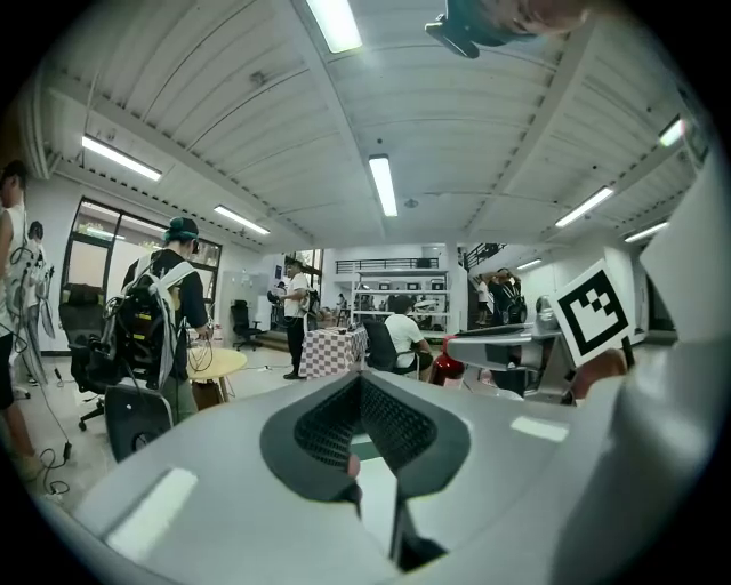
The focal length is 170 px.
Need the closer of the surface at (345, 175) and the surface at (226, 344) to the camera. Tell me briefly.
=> Looks like the surface at (345, 175).
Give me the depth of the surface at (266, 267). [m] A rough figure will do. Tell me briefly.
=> Around 5.0 meters.
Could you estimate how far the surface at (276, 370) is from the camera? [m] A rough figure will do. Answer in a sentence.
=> I'd say 2.5 meters.
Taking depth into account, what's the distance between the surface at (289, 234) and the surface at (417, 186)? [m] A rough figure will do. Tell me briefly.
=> ~3.0 meters
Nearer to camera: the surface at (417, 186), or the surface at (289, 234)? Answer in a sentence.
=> I'd say the surface at (417, 186).
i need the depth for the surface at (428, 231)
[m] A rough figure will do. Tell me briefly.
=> Approximately 3.7 meters.
